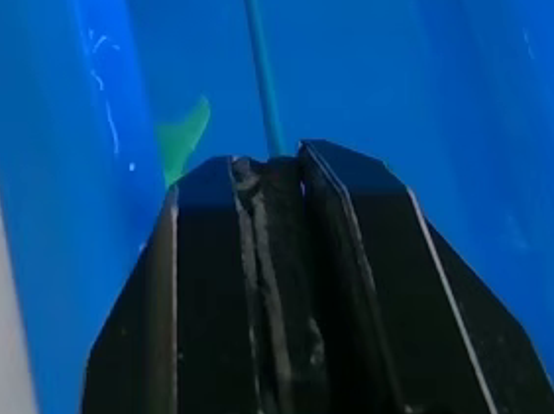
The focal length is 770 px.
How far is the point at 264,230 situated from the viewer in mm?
74

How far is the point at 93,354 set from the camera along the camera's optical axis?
62 millimetres

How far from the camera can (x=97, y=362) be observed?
6.1 centimetres

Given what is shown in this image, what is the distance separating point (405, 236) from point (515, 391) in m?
0.016

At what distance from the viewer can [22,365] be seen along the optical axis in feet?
0.541

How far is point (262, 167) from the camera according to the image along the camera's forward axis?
0.086 meters

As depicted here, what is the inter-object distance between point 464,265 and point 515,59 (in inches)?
7.82

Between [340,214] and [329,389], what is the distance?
1.6 cm

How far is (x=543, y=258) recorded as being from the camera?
252mm

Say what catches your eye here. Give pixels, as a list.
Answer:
- green fish (183, 136)

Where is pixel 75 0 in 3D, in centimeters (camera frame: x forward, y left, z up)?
(11.2, 3.0, 3.1)

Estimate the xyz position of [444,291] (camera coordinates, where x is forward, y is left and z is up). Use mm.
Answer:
(66, -14, -7)

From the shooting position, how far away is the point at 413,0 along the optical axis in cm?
24.9

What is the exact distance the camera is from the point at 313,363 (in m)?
0.064
